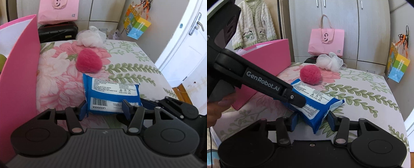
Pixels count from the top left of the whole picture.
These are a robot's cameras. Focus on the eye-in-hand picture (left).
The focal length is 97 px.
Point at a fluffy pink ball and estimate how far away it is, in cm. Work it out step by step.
Position in the image: (89, 62)
Edges: (78, 54), (99, 71)
Size in the image = √((99 - 78)² + (71 - 54)²) = 27 px
Actual size ≈ 6.0 cm
Depth = focal length · actual size / size in the image = 97 · 6.0 / 27 = 21.6 cm
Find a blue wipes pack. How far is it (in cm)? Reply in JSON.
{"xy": [112, 95], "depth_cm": 16.2}
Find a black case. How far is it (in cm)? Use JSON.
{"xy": [58, 31], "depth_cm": 58.2}
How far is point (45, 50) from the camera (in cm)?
23.2
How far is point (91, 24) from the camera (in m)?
0.859
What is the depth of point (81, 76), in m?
0.208
